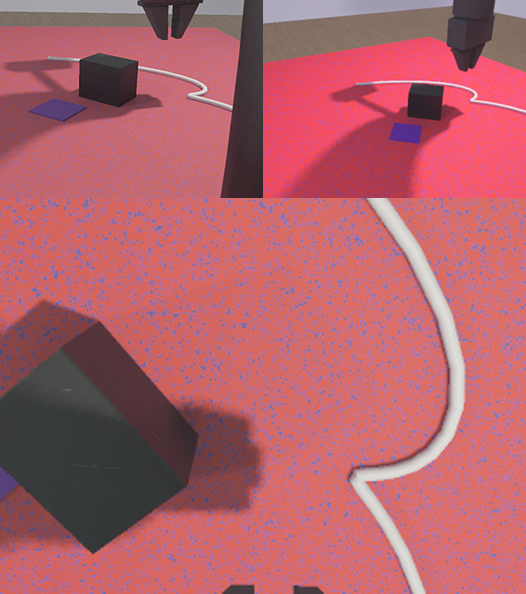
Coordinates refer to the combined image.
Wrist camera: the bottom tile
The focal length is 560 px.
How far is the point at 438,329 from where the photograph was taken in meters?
0.246

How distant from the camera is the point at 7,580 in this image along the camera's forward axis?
0.913 ft

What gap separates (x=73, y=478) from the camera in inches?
8.02

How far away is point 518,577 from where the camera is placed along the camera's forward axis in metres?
0.287

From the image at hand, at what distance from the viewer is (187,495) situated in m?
0.267

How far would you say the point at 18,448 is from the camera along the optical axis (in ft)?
0.655

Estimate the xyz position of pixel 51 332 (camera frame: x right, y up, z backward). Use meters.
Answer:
(-0.091, 0.027, -0.243)

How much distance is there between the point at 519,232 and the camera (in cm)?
23.5

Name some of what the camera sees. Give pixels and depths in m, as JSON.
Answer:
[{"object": "box", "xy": [90, 438], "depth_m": 0.199}]

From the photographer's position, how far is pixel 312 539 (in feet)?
0.906
